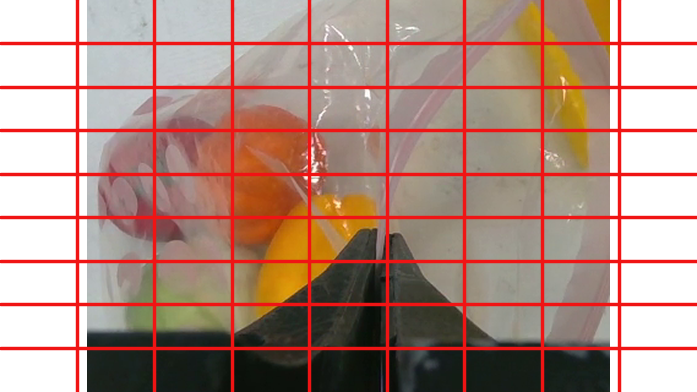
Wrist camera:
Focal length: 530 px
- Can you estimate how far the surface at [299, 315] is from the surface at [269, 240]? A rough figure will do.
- About 21 centimetres.
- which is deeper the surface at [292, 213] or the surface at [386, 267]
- The surface at [292, 213].
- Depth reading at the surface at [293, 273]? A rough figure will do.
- About 27 centimetres.
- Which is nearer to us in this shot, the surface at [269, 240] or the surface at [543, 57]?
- The surface at [269, 240].
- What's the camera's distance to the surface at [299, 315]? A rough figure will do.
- About 9 centimetres.
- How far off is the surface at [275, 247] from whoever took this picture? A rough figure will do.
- About 28 centimetres.
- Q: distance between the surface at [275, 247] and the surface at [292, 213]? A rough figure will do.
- About 2 centimetres.
